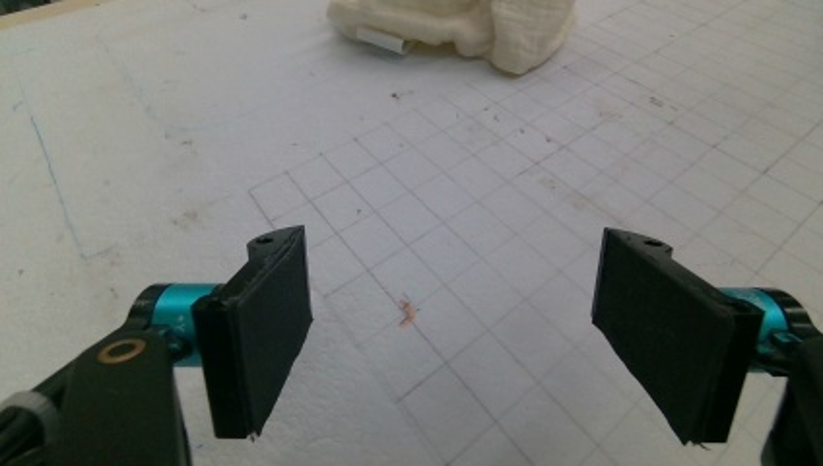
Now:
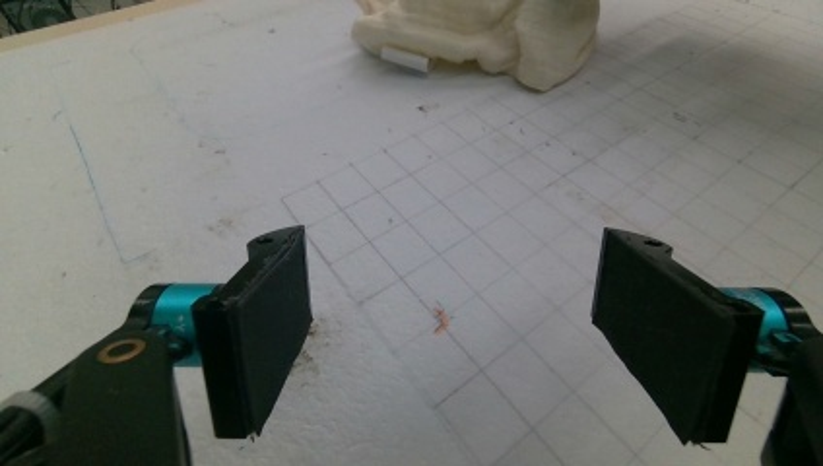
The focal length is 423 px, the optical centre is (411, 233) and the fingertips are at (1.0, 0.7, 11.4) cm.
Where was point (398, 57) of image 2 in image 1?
[373, 37]
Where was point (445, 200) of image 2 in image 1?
[415, 190]
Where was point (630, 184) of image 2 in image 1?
[604, 171]
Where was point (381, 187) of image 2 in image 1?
[351, 177]
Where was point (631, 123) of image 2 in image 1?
[607, 108]
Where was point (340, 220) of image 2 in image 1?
[308, 211]
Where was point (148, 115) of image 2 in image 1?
[113, 105]
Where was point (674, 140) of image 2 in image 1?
[650, 125]
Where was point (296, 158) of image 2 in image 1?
[264, 148]
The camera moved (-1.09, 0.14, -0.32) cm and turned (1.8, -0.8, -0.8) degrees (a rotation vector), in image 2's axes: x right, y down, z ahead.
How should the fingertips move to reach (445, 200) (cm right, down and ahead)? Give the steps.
In image 1: (415, 190)
Lens distortion: small
With the camera's turn undone = (415, 190) rotated by (-1.8, 0.8, 0.8) degrees = (421, 203)
Disparity in x = 421 - 445 = -24 px
Pixels from centre = 421 - 411 = 10 px
Depth = (focal length * move right - pixels from centre * move ahead) / disparity = (423 * (-1.09) - 10 * (-0.32)) / (-24) = (-461.07 - (-3.2)) / (-24) = -457.87 / (-24) = 19.1 cm
Right of the camera = (x - centre x) * depth / focal length = (445 - 411) * 19.1 / 423 = 1.5 cm
Down from the camera = (y - centre y) * depth / focal length = (200 - 233) * 19.1 / 423 = -1.5 cm
From the fingertips = (right, down, depth) - fingertips = (1.5, -1.5, 19.1) - (1.0, 0.7, 11.4) = (0.5, -2.2, 7.7) cm
Is that point where the fingertips would close? no
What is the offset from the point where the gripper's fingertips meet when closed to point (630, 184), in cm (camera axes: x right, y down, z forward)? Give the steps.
In image 1: (604, 171)
Lens distortion: small
With the camera's turn undone = (604, 171) rotated by (-1.8, 0.8, 0.8) degrees = (611, 187)
Disparity in x = 611 - 630 = -19 px
Pixels from centre = 611 - 411 = 200 px
Depth = (focal length * move right - pixels from centre * move ahead) / disparity = (423 * (-1.09) - 200 * (-0.32)) / (-19) = (-461.07 - (-64)) / (-19) = -397.07 / (-19) = 20.9 cm
Right of the camera = (x - centre x) * depth / focal length = (630 - 411) * 20.9 / 423 = 10.8 cm
Down from the camera = (y - centre y) * depth / focal length = (184 - 233) * 20.9 / 423 = -2.4 cm
From the fingertips = (right, down, depth) - fingertips = (10.8, -2.4, 20.9) - (1.0, 0.7, 11.4) = (9.8, -3.1, 9.5) cm
Is that point where the fingertips would close? no
